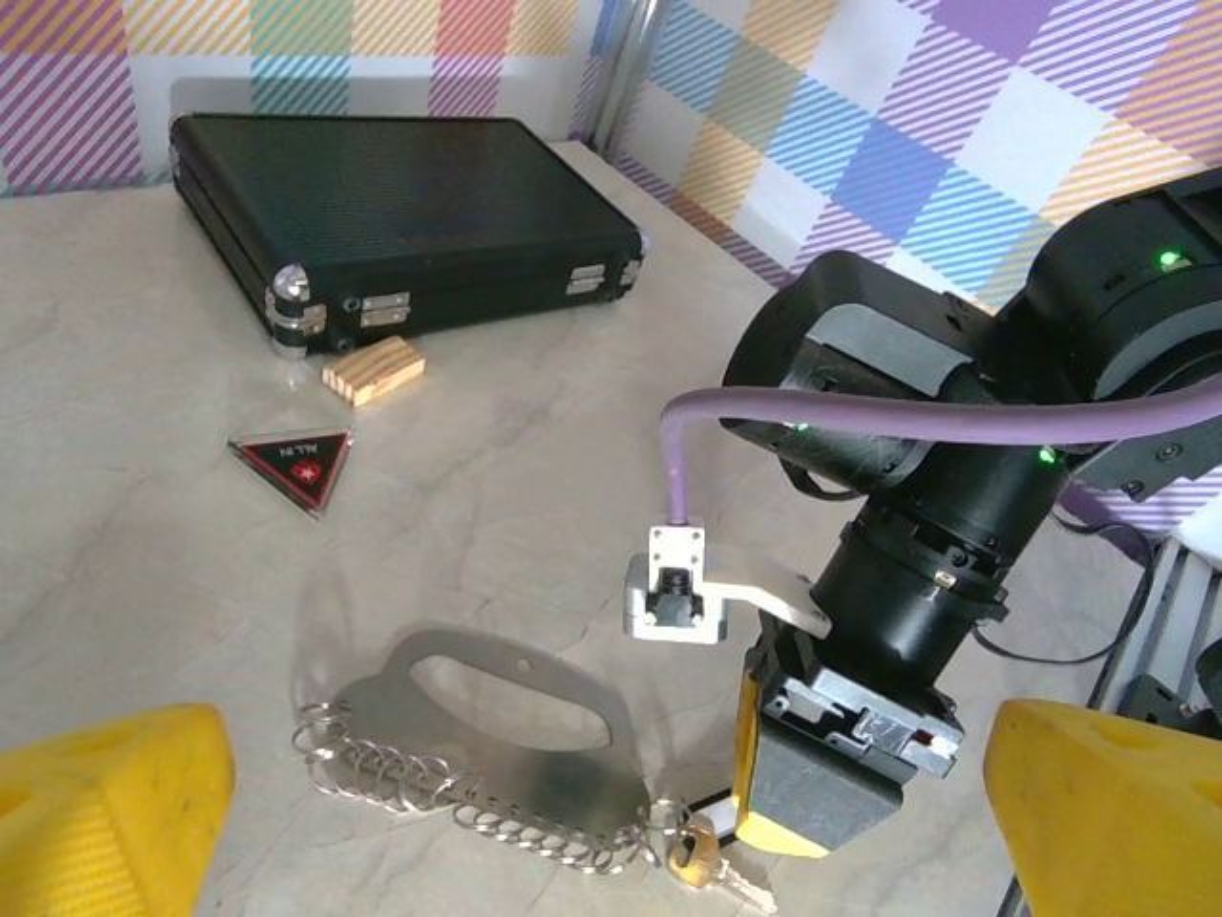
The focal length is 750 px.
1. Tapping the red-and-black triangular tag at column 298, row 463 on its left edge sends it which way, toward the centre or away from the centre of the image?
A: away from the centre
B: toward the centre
B
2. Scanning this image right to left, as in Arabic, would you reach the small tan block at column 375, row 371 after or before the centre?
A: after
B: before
A
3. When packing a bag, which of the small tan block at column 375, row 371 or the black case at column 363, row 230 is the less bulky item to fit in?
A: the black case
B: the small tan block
B
